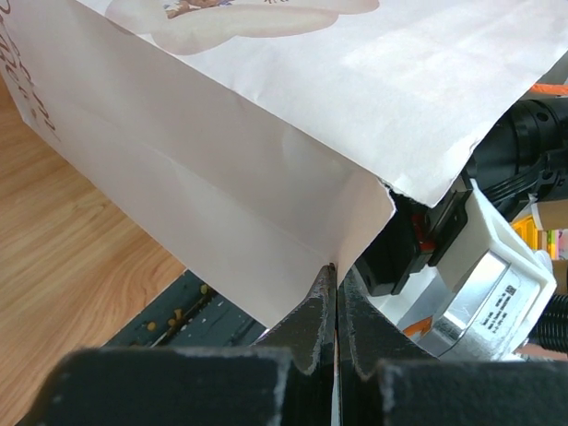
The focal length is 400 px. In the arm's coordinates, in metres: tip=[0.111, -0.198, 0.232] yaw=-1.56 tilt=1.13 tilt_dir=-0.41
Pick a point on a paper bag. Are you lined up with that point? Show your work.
Paper bag: at (242, 112)
Where the gripper would land if lowered straight down: (150, 261)
Gap right in the picture ≈ -0.039 m (as if seen from straight overhead; perspective puts the point's pixel right of the landing spot)
Gap up in the picture ≈ 0.051 m
Picture right, in the arm's axes = (cos(yaw), sin(yaw)) = (cos(-1.56), sin(-1.56)) = (0.011, -1.000)
Picture up, in the arm's axes = (-sin(yaw), cos(yaw)) = (1.000, 0.011)
Move = gap right · picture right + gap up · picture up = -0.039 · (0.011, -1.000) + 0.051 · (1.000, 0.011) = (0.051, 0.040) m
New position = tip + move = (0.111, -0.198) + (0.051, 0.040) = (0.162, -0.158) m
Distance to move = √(0.051² + 0.040²) = 0.065 m
Lined up (within 0.02 m)? 0.065 ≥ 0.02, so no
